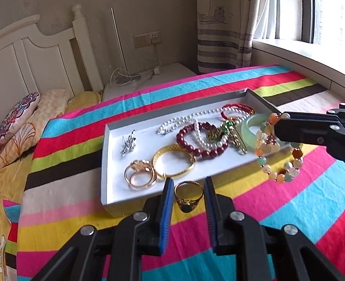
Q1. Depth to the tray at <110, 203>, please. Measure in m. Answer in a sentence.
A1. Measured from the camera, the tray at <110, 203> is 0.176 meters away.

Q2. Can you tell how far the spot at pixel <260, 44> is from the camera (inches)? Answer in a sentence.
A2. The spot at pixel <260, 44> is at a depth of 23.4 inches.

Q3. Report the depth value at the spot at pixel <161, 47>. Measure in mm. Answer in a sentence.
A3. From where the picture was taken, the spot at pixel <161, 47> is about 1037 millimeters away.

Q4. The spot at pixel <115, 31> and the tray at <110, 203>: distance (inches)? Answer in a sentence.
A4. The segment joining the spot at pixel <115, 31> and the tray at <110, 203> has a length of 38.0 inches.

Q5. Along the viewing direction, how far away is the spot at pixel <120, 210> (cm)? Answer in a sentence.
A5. The depth of the spot at pixel <120, 210> is 18.6 centimeters.

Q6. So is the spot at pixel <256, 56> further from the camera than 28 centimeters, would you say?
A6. Yes

